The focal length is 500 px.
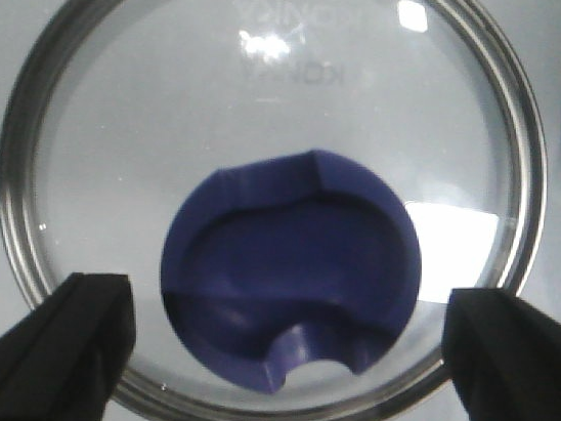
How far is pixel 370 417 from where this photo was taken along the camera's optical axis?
18.7 centimetres

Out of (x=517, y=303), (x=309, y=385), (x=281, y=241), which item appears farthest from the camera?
(x=309, y=385)

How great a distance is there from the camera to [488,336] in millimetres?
92

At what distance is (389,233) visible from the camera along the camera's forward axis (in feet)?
0.38

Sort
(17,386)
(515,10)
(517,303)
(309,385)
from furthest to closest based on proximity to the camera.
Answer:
(309,385)
(515,10)
(517,303)
(17,386)

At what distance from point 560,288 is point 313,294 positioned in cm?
11.4

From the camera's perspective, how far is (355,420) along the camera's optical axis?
0.613 ft

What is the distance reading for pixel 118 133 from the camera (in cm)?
16.0

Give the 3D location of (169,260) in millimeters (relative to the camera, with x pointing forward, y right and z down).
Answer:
(112, -24, 11)

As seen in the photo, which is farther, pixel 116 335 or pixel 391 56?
pixel 391 56

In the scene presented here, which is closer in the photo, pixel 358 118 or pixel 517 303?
pixel 517 303

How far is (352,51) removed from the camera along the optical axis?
0.16 m

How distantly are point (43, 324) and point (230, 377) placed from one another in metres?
0.05

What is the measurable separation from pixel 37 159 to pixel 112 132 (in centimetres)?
2.5

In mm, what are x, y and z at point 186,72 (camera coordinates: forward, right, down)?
(155, -29, -42)

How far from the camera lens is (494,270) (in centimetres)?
17.9

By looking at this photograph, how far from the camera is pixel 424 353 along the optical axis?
7.39 inches

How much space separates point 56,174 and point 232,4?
0.08 metres

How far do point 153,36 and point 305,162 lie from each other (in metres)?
0.07

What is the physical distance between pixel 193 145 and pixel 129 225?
0.04 m

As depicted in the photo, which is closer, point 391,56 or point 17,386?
point 17,386

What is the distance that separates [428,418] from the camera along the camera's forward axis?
0.647ft

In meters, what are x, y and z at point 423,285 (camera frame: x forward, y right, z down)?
(0.181, 0.051, 0.027)
